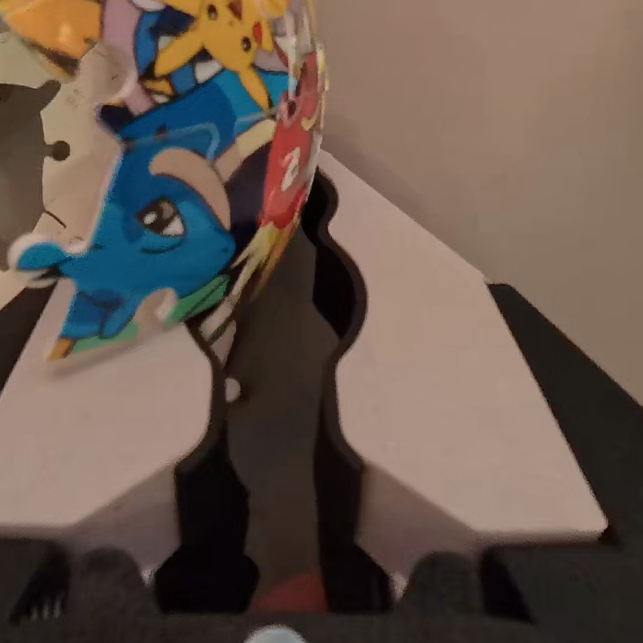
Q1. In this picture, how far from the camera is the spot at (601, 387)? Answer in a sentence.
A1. The spot at (601, 387) sits about 8.4 centimetres away.

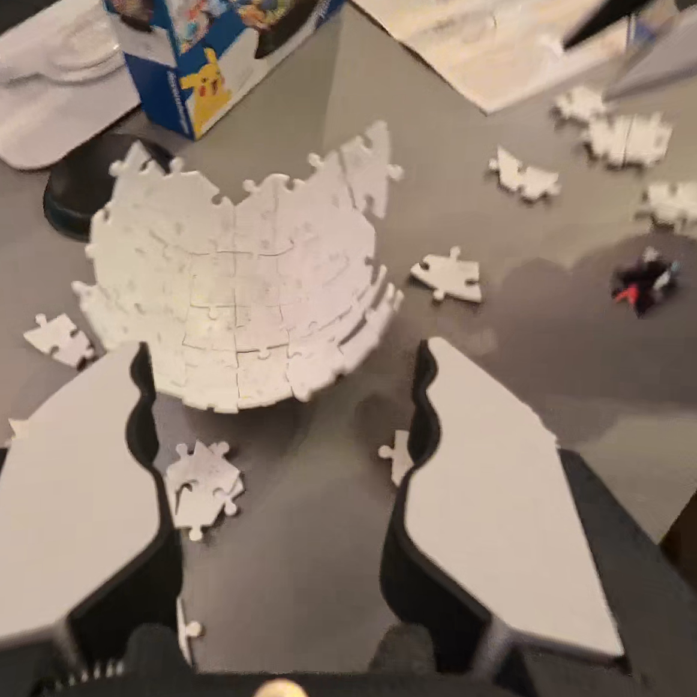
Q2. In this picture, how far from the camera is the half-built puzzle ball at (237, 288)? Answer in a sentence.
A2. The half-built puzzle ball at (237, 288) sits about 22.8 centimetres away.

